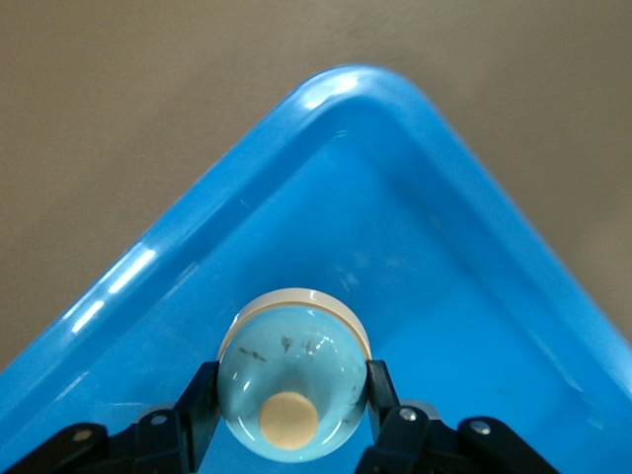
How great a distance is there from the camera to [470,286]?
197mm

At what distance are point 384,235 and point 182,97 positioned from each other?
117mm

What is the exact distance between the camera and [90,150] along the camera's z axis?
179 millimetres

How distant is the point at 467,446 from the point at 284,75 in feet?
0.54

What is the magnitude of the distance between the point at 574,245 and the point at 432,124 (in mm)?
111

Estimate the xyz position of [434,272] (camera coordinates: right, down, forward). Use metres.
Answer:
(0.059, 0.017, 0.195)

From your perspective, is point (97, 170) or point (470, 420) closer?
point (470, 420)

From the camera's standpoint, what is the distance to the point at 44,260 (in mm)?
184

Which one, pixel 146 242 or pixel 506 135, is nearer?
pixel 146 242

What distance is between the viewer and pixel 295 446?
0.406 ft

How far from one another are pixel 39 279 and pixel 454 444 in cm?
19.6

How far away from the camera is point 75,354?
163 mm

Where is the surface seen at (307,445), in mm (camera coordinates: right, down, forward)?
(-4, 71, 129)

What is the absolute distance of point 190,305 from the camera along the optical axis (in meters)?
0.19

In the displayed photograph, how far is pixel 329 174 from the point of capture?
0.604 feet

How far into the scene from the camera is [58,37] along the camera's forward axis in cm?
17.1

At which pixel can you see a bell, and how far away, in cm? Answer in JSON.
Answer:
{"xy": [288, 379], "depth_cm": 12.8}
